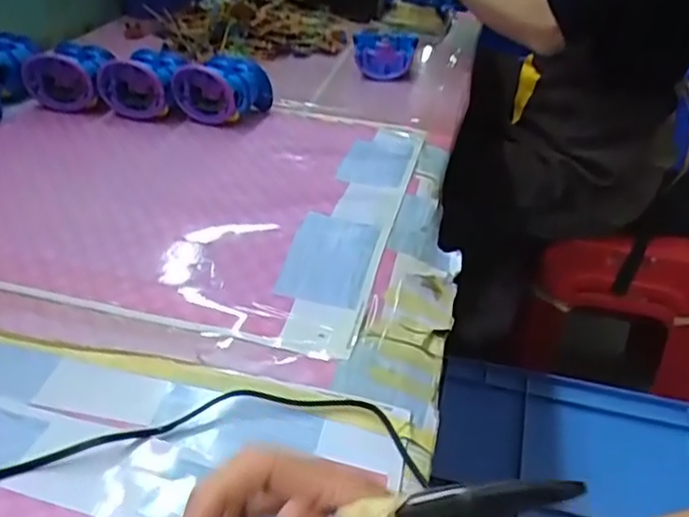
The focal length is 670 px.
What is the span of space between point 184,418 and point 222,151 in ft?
1.200

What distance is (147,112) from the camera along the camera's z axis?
77.7cm

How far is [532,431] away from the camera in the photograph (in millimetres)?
911

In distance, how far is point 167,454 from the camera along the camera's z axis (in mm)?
411

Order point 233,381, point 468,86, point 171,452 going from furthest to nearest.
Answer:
point 468,86, point 233,381, point 171,452

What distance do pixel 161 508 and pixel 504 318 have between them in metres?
1.097

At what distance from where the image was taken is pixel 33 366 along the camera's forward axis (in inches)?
18.21

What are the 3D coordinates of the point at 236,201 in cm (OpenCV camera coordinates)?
(-10.1, -5.3, 62.7)

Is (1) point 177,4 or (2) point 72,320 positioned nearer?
(2) point 72,320

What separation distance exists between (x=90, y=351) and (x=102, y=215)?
16.2cm

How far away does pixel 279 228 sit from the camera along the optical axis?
1.893 ft

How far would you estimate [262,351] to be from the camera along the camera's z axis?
0.496 meters

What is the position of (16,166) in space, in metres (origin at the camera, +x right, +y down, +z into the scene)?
(-0.327, -0.091, 0.669)

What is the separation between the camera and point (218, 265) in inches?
21.81

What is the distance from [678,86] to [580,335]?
591 millimetres

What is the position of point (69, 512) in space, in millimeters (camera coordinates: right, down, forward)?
(-153, 142, 375)

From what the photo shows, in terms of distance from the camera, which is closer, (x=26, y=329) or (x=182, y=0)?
(x=26, y=329)

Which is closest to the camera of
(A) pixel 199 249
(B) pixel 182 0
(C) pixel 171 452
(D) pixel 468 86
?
(C) pixel 171 452

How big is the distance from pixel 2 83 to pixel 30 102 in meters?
0.038

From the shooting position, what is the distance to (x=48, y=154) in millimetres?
689

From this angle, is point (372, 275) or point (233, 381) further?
point (372, 275)

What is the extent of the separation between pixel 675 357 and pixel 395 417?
0.930 metres

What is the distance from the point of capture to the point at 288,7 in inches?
40.75
